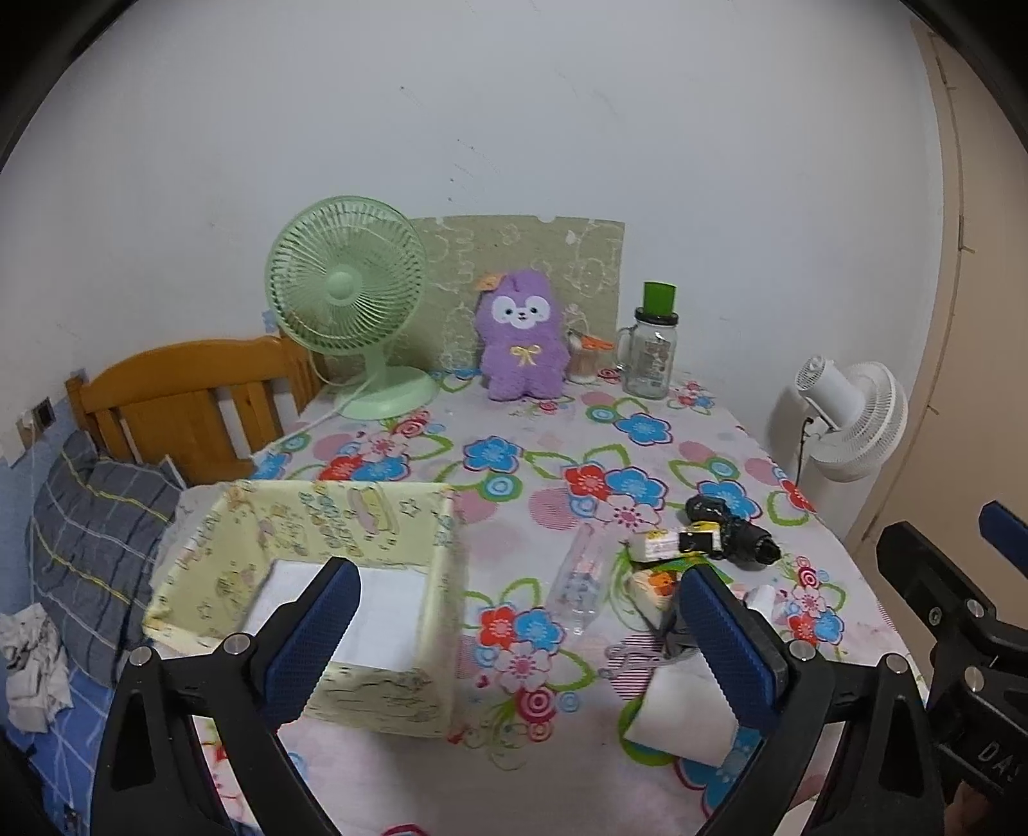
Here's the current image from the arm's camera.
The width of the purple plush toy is 124 mm.
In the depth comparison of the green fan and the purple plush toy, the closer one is the green fan.
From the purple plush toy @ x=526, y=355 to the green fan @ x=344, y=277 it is 289 mm.
